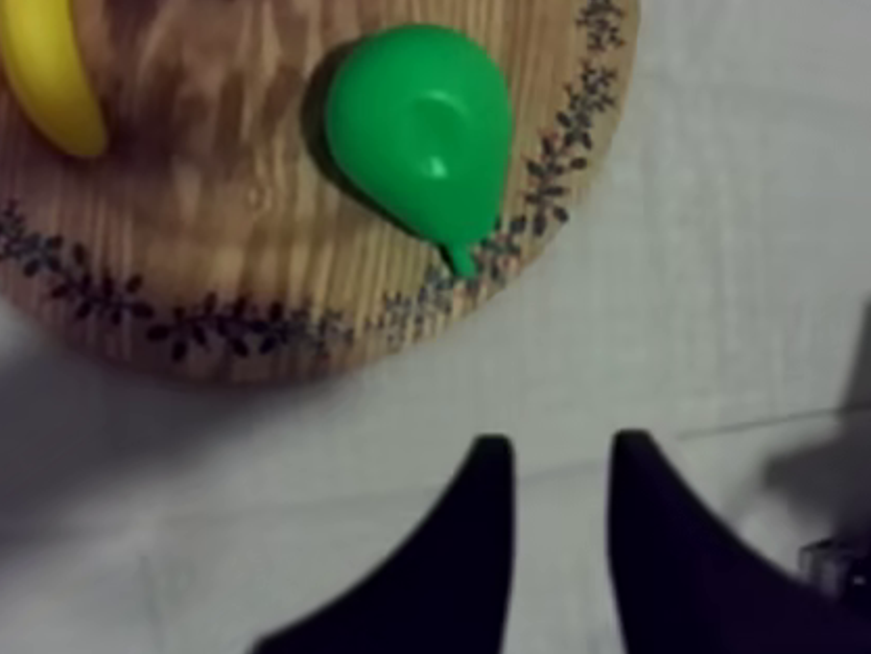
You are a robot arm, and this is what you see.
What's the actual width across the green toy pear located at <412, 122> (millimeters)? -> 76 millimeters
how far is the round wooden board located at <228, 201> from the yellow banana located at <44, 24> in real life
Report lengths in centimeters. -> 10.2 centimeters
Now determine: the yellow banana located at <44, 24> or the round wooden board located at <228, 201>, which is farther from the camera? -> the round wooden board
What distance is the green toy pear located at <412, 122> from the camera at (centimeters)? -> 26.7 centimeters
